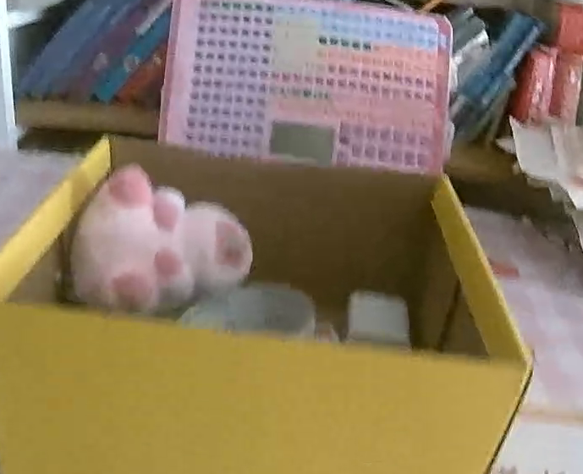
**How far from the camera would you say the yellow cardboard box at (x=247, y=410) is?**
24.9cm

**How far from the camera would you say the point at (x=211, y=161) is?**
42.8cm

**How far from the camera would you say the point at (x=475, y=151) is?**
77.2cm

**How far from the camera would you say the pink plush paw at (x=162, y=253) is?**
35.1cm

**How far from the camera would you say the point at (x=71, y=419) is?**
25.9cm

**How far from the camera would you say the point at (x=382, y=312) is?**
43.2cm

